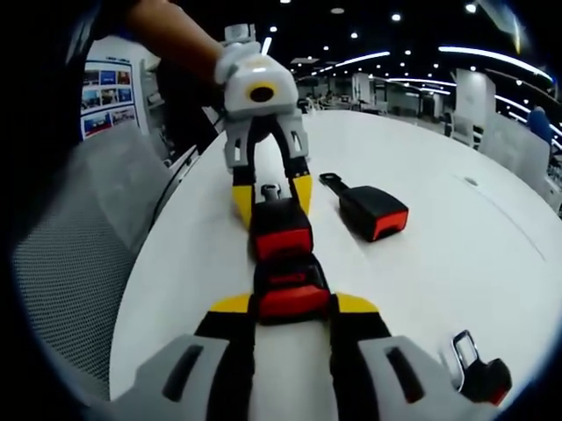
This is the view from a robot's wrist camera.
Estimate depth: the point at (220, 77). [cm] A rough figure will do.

14 cm.

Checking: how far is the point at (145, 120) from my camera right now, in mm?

1527 mm.

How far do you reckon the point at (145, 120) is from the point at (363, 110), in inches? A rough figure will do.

204 in.

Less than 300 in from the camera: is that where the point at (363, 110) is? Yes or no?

Yes.

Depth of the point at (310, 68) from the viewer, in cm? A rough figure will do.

478 cm.

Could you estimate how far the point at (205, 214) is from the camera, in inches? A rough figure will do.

9 in.

